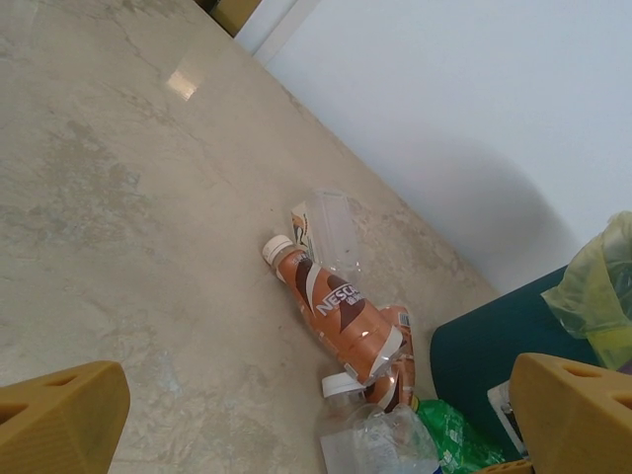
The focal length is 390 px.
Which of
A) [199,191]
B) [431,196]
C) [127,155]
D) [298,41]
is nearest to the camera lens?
[127,155]

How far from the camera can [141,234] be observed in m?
0.322

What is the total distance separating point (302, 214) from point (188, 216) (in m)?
0.122

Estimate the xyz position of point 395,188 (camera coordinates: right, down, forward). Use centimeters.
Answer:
(16.0, -8.9, 73.7)

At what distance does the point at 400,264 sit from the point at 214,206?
32.6 cm

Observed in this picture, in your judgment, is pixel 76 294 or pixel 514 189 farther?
pixel 514 189

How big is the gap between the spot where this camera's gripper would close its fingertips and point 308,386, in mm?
294

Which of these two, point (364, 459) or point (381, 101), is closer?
point (364, 459)

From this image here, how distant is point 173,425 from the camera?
0.878ft

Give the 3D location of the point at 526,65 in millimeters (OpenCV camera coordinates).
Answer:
(316, -249, 560)

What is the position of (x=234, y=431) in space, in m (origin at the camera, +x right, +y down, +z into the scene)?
(-0.060, 0.152, 0.296)

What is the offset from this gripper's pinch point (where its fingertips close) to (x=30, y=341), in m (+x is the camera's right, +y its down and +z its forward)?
(-0.175, 0.031, 0.141)

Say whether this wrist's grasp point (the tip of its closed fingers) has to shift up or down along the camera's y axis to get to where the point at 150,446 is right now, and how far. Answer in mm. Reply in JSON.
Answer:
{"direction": "down", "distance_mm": 106}

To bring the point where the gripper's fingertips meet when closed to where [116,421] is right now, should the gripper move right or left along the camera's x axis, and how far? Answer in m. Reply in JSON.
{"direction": "left", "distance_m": 0.048}

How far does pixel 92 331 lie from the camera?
261 millimetres

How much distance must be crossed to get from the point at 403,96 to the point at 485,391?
1.470 feet

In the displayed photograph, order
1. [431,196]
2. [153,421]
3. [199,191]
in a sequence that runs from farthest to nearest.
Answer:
1. [431,196]
2. [199,191]
3. [153,421]

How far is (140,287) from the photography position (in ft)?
0.981

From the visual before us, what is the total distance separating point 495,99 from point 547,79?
0.074m

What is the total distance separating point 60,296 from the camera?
25.8 cm

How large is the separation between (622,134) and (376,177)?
1.274ft

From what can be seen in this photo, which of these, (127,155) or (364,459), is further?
(127,155)

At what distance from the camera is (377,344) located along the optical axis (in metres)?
0.322

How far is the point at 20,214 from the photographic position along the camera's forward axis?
26.4 cm

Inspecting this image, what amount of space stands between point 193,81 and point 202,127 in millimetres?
73

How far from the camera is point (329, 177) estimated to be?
58.2cm

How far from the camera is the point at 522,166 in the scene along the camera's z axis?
664 millimetres
